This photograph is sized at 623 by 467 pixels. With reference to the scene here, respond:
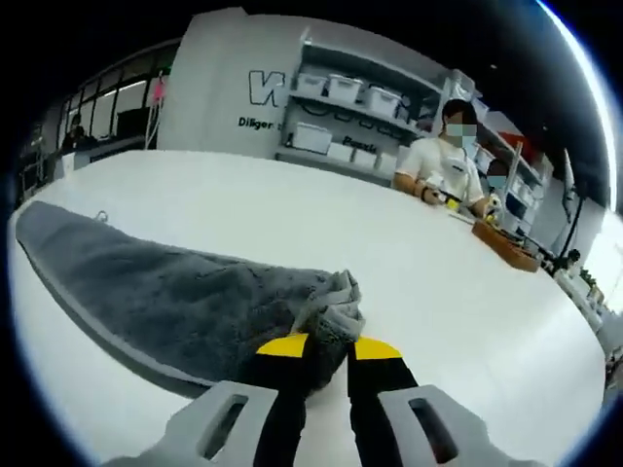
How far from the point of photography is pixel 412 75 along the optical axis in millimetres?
1373

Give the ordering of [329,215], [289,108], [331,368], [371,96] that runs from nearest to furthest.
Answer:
[331,368] → [329,215] → [371,96] → [289,108]

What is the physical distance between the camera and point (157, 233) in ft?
0.657

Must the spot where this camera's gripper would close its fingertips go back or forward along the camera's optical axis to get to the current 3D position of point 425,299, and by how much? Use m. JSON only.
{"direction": "forward", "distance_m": 0.102}

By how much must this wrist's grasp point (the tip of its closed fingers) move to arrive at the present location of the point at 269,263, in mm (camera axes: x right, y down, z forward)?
(-70, -33, 92)

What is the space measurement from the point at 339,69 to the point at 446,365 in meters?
2.676

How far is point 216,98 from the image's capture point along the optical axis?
1751 mm

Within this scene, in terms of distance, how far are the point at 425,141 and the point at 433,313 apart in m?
1.078

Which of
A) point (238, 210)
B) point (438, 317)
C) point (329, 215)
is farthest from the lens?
point (329, 215)

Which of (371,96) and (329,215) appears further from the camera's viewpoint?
(371,96)

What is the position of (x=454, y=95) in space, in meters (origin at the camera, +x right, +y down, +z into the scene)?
(1.464, -1.636, 1.500)

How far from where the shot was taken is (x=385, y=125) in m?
2.179

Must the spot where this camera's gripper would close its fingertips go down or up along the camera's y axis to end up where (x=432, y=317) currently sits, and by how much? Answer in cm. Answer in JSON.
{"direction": "down", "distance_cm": 3.2}

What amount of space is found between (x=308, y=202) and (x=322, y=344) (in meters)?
0.352

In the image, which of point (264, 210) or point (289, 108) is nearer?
point (264, 210)

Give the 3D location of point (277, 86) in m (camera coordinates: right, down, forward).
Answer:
(-0.523, -1.828, 1.857)

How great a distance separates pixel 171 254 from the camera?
0.149 m

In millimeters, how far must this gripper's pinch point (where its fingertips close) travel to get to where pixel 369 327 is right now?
61

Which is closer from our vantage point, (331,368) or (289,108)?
(331,368)

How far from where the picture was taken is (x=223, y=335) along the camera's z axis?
11.9 cm

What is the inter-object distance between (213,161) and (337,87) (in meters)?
1.487

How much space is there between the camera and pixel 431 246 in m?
0.397

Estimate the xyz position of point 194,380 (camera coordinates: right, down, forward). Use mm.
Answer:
(-78, 85, 86)

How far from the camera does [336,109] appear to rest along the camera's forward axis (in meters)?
2.062

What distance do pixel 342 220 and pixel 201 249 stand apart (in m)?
0.257

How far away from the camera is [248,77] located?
1736 mm

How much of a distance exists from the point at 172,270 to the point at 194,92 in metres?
2.680
